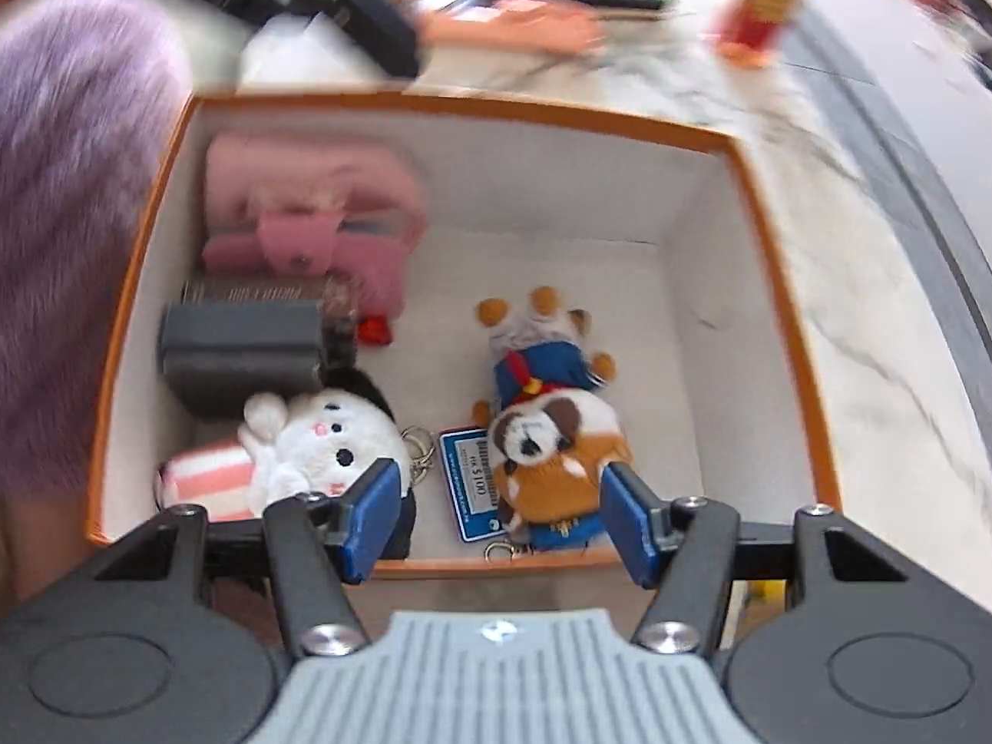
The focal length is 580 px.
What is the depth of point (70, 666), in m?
0.04
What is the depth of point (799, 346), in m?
0.25
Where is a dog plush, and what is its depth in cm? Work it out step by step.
Location: (552, 438)
Edges: (487, 429), (610, 406)
Size in pixels = sqrt((610 - 487)^2 + (429 - 406)^2) = 125 px
Actual size: about 6.2 cm
Distance = focal length * actual size / size in pixels = 580 * 6.2 / 125 = 28.8 cm
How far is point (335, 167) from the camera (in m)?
0.27
